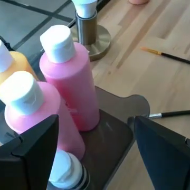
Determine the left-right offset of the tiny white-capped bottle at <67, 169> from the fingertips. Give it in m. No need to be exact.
Around 0.02 metres left.
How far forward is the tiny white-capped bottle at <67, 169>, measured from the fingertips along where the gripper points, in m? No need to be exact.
Still 0.02 metres.
